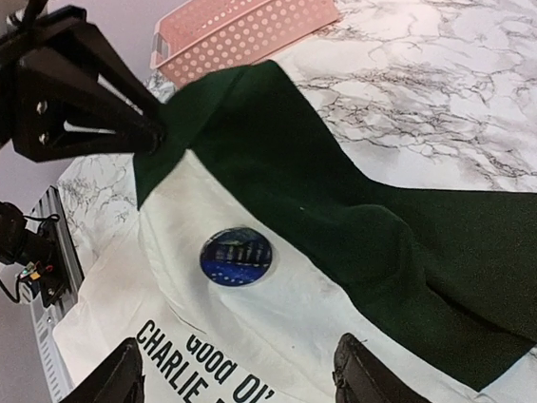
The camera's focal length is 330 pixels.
If you covered the right half of this photo with your hand, would most of the garment at column 426, row 271 still be visible?

No

Which way should the garment at column 426, row 271 slide to reach the nearer side edge of the photo, left or right?

Right

